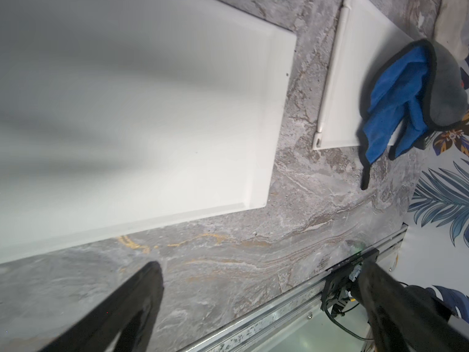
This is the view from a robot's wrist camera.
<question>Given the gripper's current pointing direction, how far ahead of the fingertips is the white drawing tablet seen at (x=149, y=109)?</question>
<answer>69 millimeters more.</answer>
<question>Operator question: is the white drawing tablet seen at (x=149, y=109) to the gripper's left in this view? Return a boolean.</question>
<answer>true</answer>
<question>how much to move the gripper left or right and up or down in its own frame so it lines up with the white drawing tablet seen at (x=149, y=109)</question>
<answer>The gripper should go 72 millimeters to the left and 55 millimeters up.</answer>
